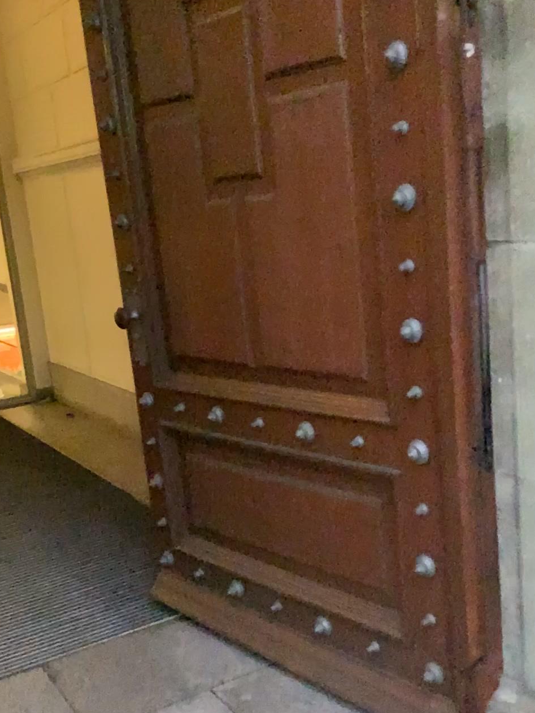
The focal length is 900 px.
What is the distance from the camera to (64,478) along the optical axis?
15.4 feet

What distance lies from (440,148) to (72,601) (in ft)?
7.11

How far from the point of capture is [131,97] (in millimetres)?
2829

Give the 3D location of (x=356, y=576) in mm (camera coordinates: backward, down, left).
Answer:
(-2460, 605, -244)

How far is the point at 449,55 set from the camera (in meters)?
1.93

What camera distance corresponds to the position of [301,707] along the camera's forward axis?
2.46 meters

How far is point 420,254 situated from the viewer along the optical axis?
208 cm

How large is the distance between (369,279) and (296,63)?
1.86 feet

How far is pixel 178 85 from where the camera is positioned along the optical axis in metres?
2.64

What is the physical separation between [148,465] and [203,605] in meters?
0.54

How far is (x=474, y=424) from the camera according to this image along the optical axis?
6.63ft

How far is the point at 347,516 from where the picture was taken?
8.00ft

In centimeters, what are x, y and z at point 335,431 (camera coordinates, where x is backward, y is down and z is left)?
(-241, 20, -18)

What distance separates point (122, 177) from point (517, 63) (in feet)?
5.06

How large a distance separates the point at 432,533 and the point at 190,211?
3.94 ft

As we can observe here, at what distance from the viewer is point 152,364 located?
3033 mm

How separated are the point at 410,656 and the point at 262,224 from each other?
122 centimetres

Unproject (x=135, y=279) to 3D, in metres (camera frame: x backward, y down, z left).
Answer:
(-3.04, -0.26, 0.44)
